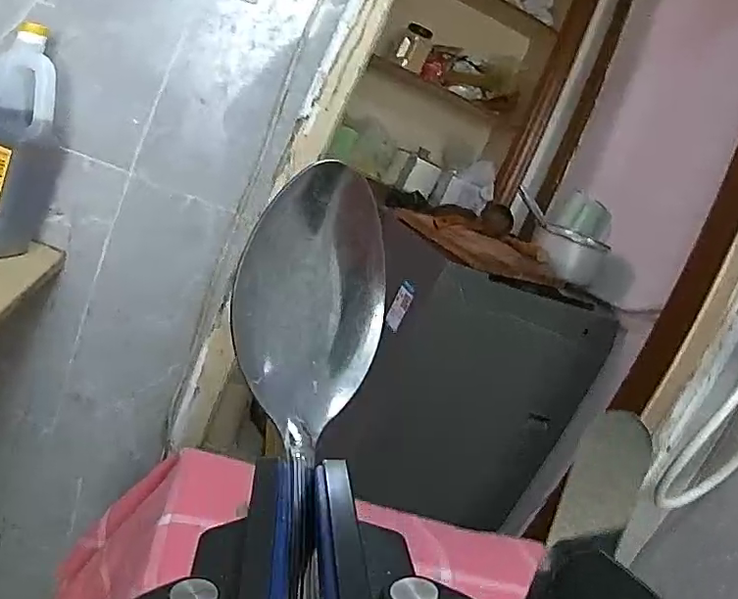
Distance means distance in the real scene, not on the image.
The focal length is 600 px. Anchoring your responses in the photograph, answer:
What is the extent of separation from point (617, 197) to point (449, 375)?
0.746 meters

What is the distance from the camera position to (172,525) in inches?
14.33

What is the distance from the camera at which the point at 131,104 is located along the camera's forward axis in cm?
62.8

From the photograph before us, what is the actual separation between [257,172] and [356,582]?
2.117 ft

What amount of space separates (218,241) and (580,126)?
1.515m

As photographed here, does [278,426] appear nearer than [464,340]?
Yes

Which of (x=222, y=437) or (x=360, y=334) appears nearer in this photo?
(x=360, y=334)

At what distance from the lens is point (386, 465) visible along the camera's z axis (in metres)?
1.295

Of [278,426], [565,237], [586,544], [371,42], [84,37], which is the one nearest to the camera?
[278,426]

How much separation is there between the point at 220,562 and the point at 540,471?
56.62 inches

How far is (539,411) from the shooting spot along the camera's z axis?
4.358 ft

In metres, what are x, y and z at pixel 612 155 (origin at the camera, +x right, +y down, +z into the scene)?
(0.714, -0.420, 1.631)

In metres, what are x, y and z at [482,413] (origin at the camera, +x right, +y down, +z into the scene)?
(0.251, 0.247, 1.293)

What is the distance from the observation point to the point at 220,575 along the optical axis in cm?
8.2

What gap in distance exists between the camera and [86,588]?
16.19 inches

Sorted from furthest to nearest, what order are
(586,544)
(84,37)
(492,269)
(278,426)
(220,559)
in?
(492,269) > (84,37) > (586,544) > (278,426) > (220,559)

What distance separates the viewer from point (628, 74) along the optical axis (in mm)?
1650

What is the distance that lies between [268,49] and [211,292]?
0.299 meters

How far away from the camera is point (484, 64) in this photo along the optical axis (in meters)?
2.002

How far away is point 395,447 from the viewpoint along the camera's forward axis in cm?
128.3

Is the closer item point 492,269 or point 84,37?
point 84,37

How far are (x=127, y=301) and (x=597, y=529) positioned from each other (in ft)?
2.177

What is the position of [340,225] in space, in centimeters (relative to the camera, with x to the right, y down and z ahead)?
(-0.6, -1.6, 12.9)
